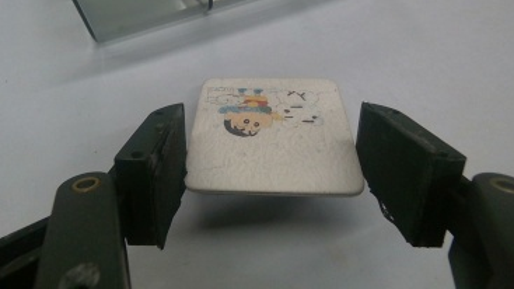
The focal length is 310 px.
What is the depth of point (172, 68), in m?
0.150
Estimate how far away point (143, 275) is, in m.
0.100
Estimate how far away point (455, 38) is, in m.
0.166
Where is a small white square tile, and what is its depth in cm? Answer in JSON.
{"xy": [273, 136], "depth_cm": 9.6}
